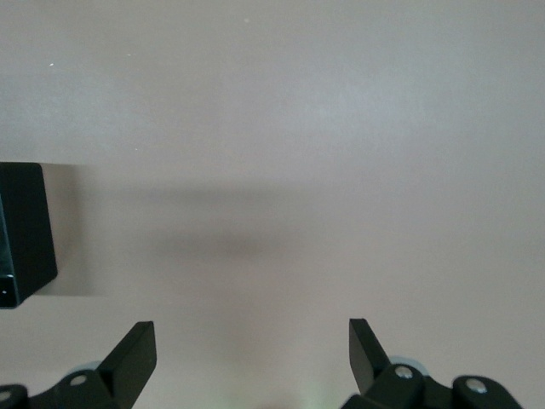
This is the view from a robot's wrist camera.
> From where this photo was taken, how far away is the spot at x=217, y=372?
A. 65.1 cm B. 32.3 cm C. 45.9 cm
A. 65.1 cm
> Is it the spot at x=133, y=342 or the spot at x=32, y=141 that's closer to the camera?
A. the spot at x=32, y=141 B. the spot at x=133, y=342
B. the spot at x=133, y=342
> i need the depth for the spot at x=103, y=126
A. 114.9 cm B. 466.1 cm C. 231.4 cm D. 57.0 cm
D. 57.0 cm
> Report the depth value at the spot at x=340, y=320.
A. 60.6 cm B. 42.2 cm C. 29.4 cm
A. 60.6 cm
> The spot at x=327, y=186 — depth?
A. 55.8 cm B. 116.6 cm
A. 55.8 cm
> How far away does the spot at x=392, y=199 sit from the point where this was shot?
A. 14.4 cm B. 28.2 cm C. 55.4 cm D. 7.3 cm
C. 55.4 cm
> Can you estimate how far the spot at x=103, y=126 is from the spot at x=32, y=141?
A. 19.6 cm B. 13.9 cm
B. 13.9 cm
